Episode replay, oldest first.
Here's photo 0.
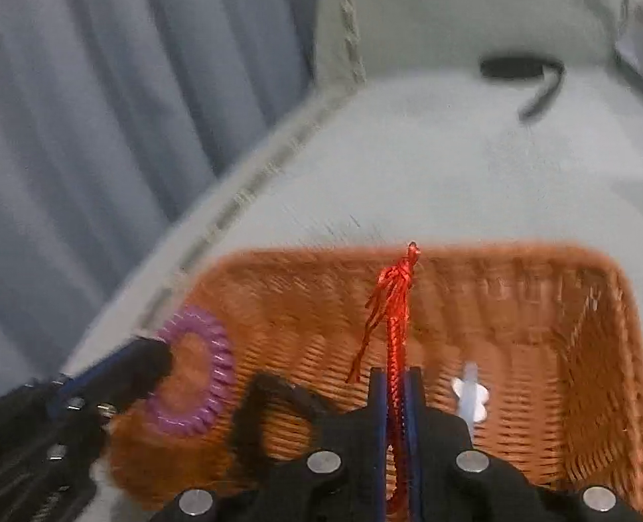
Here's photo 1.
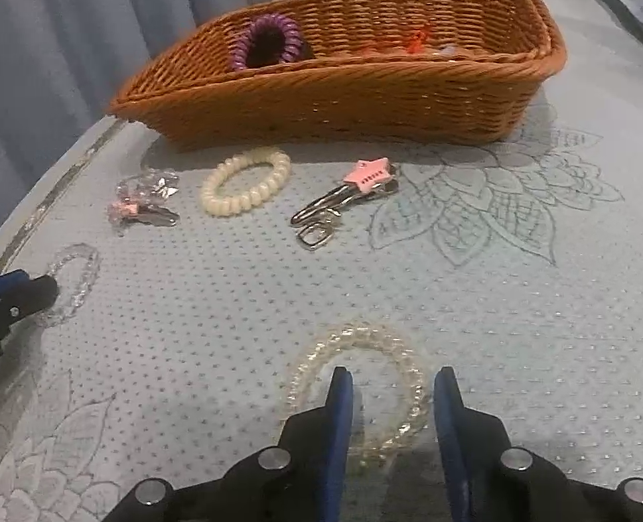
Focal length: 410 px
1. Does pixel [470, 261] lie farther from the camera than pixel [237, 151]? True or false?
False.
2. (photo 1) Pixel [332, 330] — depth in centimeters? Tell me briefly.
Roughly 15.6cm.
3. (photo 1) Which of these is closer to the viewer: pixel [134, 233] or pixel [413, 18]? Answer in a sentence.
That's pixel [134, 233].
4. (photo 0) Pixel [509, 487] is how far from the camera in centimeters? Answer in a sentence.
It's roughly 6.3cm from the lens.
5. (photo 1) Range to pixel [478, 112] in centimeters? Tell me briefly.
Looks like 18.9cm.
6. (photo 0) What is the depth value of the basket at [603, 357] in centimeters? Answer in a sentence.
It's roughly 16.8cm from the lens.
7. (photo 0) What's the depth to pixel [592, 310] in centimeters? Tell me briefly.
Maybe 19.3cm.
